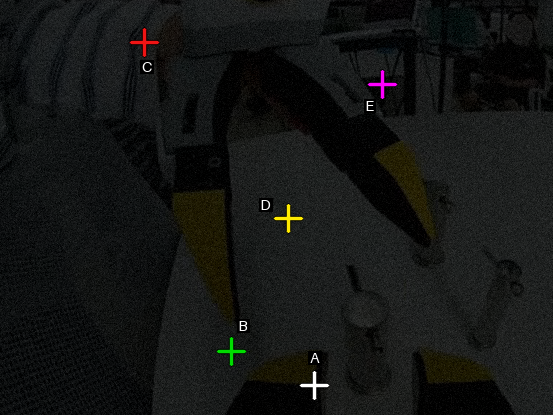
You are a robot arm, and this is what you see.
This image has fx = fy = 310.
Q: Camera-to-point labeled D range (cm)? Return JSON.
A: {"result_cm": 30.8}
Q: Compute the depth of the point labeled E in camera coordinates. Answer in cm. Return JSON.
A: {"result_cm": 207.0}
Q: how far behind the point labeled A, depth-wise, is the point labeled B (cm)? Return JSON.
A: {"result_cm": 10.0}
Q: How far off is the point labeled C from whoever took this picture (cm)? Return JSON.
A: {"result_cm": 18.4}
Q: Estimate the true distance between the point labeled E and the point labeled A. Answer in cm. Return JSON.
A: {"result_cm": 233.8}
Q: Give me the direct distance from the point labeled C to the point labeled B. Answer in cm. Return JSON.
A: {"result_cm": 21.9}
